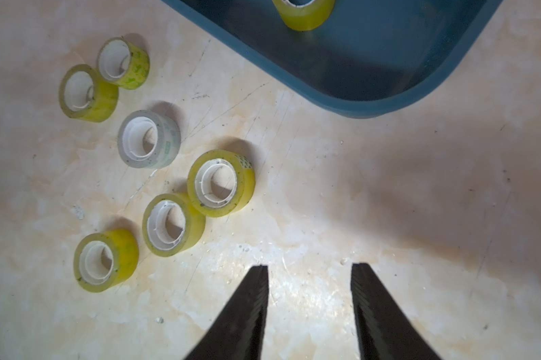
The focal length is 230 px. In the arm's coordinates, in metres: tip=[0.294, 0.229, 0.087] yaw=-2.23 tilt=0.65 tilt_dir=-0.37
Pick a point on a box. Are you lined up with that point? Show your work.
Box: at (402, 40)
Where the gripper would land, going straight down: (327, 244)
Offset right in the image ≈ 0.058 m
Offset up in the image ≈ 0.142 m
Image right, in the arm's axes = (cos(yaw), sin(yaw)) = (cos(-2.23), sin(-2.23)) = (-0.612, -0.790)
Image up, in the arm's axes = (-sin(yaw), cos(yaw)) = (0.790, -0.612)
Move = offset right × image right + offset up × image up = 0.058 × (-0.612, -0.790) + 0.142 × (0.790, -0.612) = (0.077, -0.133) m
New position = tip + move = (0.294, 0.229) + (0.077, -0.133) = (0.371, 0.096) m
Length of the move = √(0.077² + (-0.133)²) = 0.154 m
Lined up (within 0.02 m)? 0.154 ≥ 0.02, so no
